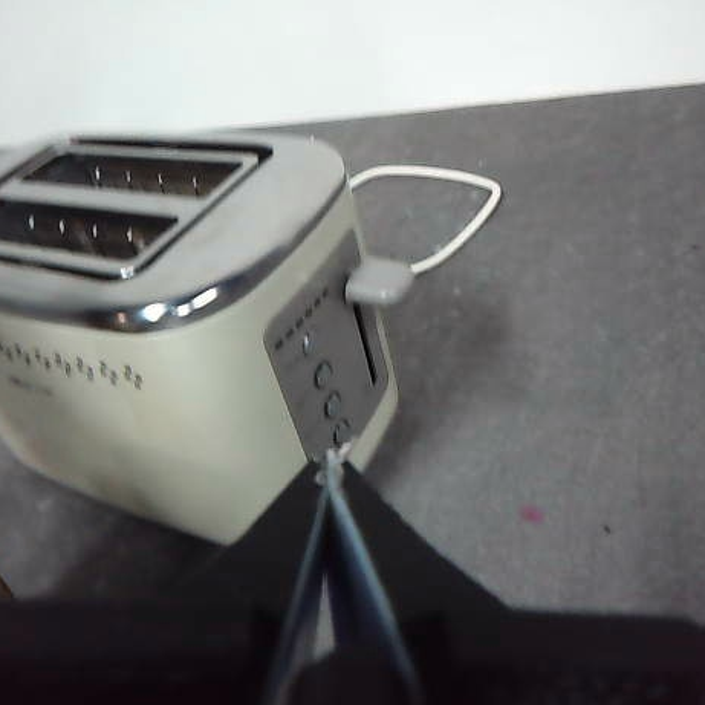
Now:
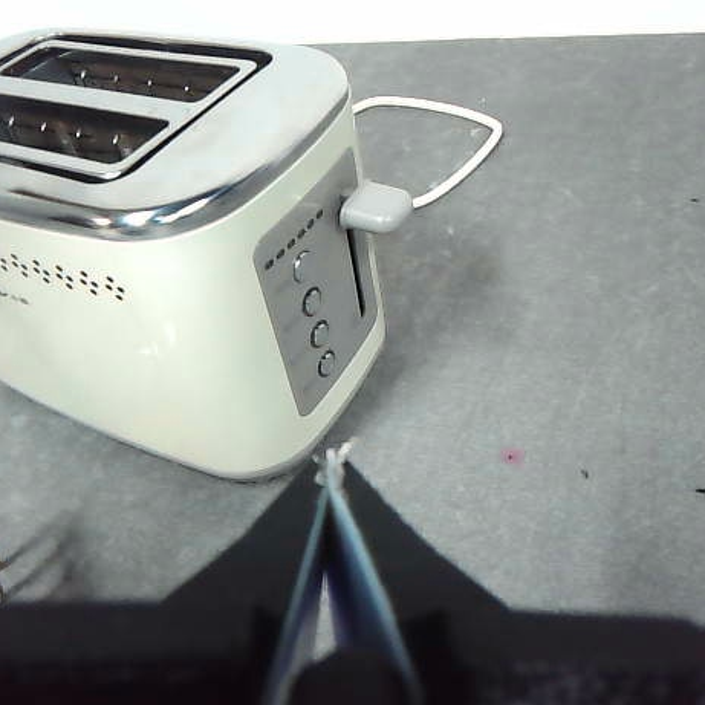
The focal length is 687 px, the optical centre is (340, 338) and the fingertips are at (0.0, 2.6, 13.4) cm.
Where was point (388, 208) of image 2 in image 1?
[391, 283]
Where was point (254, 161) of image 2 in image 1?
[260, 250]
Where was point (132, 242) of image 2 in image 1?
[147, 333]
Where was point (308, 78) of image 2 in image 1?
[306, 168]
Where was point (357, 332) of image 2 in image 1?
[369, 400]
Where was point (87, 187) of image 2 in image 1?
[104, 285]
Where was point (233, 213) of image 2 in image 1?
[242, 299]
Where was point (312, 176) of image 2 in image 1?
[316, 259]
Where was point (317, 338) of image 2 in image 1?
[330, 410]
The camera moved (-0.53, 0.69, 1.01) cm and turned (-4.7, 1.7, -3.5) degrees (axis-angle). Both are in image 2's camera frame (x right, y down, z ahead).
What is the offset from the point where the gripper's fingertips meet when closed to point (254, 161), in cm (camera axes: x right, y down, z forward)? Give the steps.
Match in image 1: (260, 250)
Lens distortion: small
Corrected for the turn = (260, 250) rotated by (4.7, -1.7, 3.5) degrees = (245, 186)
Disparity in y = 186 - 161 = 25 px
Pixels from centre = 186 - 338 = -152 px
Depth = (focal length * move down - pixels from centre * move ahead) / disparity = (687 * 0.69 - (-152) * 1.01) / 25 = (474.03 - (-153.52)) / 25 = 627.55 / 25 = 25.1 cm
Right of the camera = (x - centre x) * depth / focal length = (254 - 340) * 25.1 / 687 = -3.1 cm
Down from the camera = (y - centre y) * depth / focal length = (161 - 338) * 25.1 / 687 = -6.5 cm
From the fingertips = (right, down, depth) - fingertips = (-3.1, -6.5, 25.1) - (0.0, 2.6, 13.4) = (-3.1, -9.1, 11.7) cm
If I closed now, would that point be between the fingertips? no
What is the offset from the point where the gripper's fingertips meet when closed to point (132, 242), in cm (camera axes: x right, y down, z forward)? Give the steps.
Match in image 1: (147, 333)
Lens distortion: small
Corrected for the turn = (147, 333) rotated by (4.7, -1.7, 3.5) degrees = (126, 264)
Disparity in y = 264 - 242 = 22 px
Pixels from centre = 264 - 338 = -74 px
Depth = (focal length * move down - pixels from centre * move ahead) / disparity = (687 * 0.69 - (-74) * 1.01) / 22 = (474.03 - (-74.74)) / 22 = 548.77 / 22 = 24.9 cm
Right of the camera = (x - centre x) * depth / focal length = (132 - 340) * 24.9 / 687 = -7.5 cm
Down from the camera = (y - centre y) * depth / focal length = (242 - 338) * 24.9 / 687 = -3.5 cm
From the fingertips = (right, down, depth) - fingertips = (-7.5, -3.5, 24.9) - (0.0, 2.6, 13.4) = (-7.5, -6.1, 11.5) cm
If I closed now, would that point be between the fingertips? no
